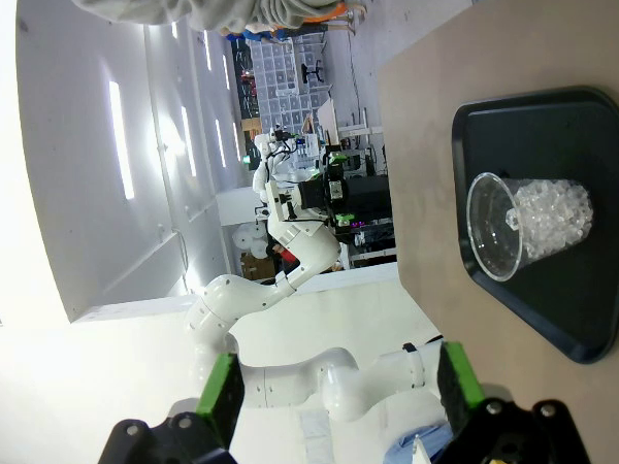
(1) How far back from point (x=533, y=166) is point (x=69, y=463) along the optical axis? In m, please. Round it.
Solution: 1.6
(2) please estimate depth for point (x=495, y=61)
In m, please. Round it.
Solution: 0.4
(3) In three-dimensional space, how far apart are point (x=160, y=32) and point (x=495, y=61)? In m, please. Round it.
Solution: 4.7
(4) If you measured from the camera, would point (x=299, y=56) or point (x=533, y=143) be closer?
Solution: point (x=533, y=143)
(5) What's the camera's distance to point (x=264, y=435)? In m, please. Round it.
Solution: 2.2
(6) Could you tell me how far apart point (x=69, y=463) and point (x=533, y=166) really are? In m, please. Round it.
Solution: 3.2
